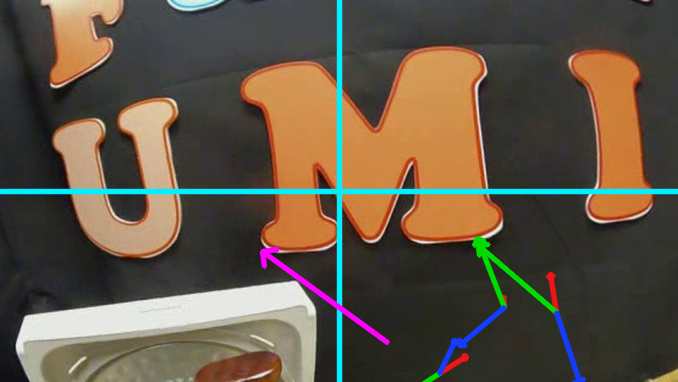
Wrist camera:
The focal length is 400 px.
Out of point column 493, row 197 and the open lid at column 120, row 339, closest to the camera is the open lid at column 120, row 339.
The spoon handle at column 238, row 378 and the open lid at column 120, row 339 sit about 18.2 cm from each other.
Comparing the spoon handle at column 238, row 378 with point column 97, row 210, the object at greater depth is point column 97, row 210.
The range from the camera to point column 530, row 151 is 55.3 cm.
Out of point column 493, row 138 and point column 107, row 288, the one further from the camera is point column 107, row 288.
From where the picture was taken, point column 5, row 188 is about 65.1 cm away.
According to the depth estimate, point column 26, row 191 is 66.1 cm from the camera.
